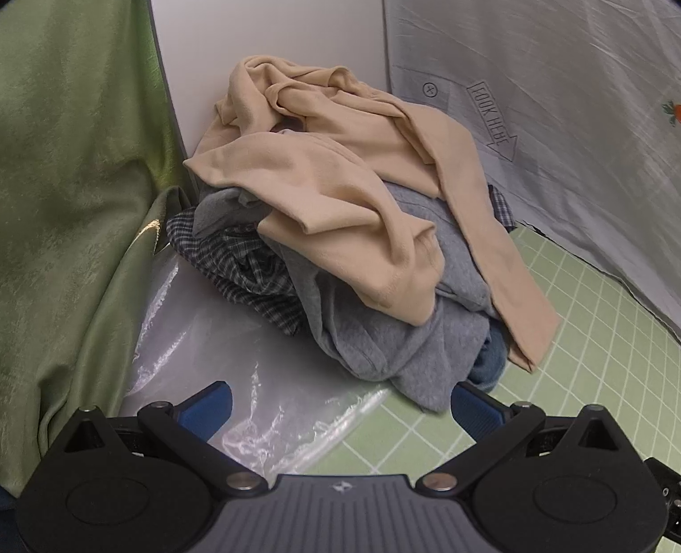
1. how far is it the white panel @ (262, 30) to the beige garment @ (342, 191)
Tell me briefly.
The white panel @ (262, 30) and the beige garment @ (342, 191) are 26.7 cm apart.
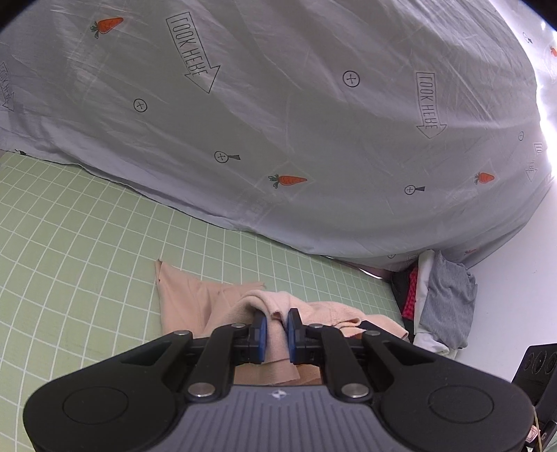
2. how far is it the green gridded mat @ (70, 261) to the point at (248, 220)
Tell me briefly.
The green gridded mat @ (70, 261) and the point at (248, 220) are 32.1 cm apart.
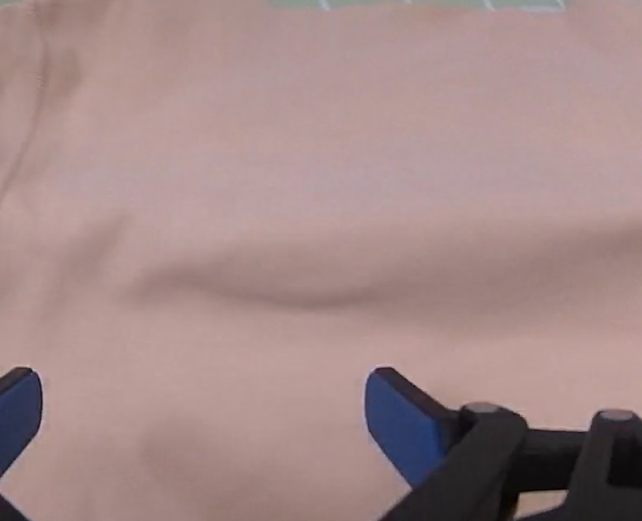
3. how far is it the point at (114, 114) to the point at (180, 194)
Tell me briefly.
The point at (114, 114) and the point at (180, 194) are 5.2 cm apart.
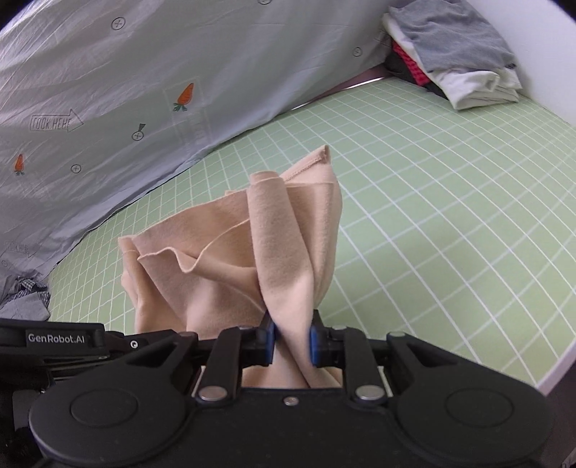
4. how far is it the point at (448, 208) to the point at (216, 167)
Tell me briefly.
The point at (448, 208) and the point at (216, 167) are 43.3 cm apart.
